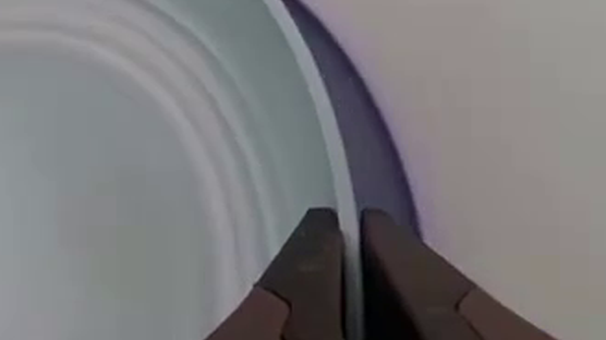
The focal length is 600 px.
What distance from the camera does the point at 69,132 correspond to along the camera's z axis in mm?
154

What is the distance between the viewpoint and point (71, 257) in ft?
0.48

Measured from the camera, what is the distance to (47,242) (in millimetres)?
150

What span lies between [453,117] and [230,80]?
0.07 m

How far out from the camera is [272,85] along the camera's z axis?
0.14 metres

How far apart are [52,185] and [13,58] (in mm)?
38

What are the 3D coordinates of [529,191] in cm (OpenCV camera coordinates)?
(5.9, 0.5, 15.8)

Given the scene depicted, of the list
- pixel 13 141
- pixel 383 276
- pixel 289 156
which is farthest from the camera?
pixel 13 141

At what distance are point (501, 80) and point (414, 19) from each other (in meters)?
0.03

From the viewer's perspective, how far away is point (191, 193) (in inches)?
5.62

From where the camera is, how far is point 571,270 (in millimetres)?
152

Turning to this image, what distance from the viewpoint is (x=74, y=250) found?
14.8 centimetres

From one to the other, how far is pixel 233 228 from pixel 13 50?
3.17 inches

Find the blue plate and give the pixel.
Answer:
[366,133]

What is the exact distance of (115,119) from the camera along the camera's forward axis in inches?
5.94

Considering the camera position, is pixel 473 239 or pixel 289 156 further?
pixel 473 239

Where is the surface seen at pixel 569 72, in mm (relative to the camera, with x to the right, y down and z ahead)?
(74, -27, 166)
